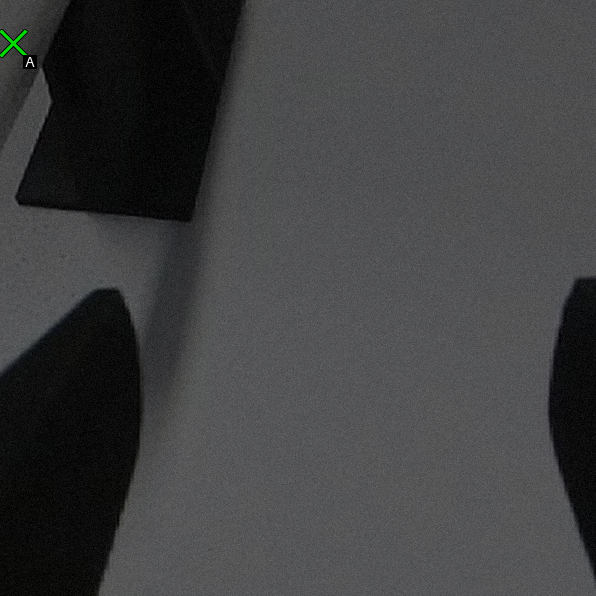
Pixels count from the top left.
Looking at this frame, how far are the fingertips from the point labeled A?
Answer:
About 19.1 cm
